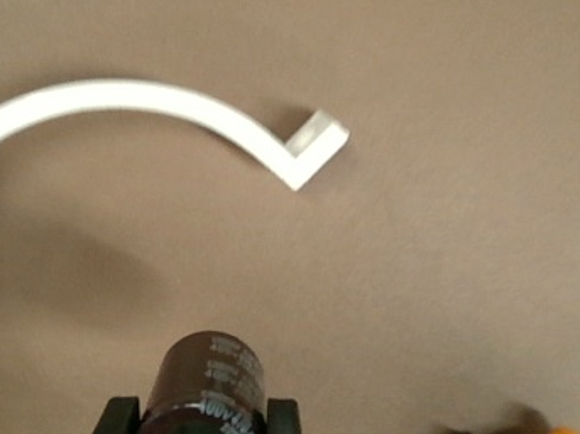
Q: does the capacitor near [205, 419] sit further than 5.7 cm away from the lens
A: yes
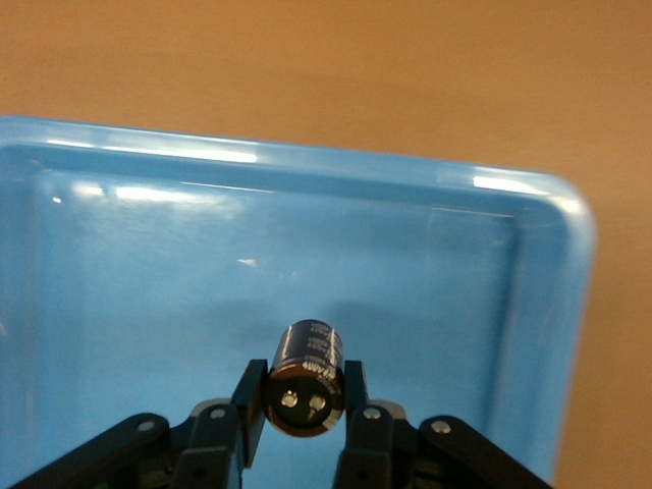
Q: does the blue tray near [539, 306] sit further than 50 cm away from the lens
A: no
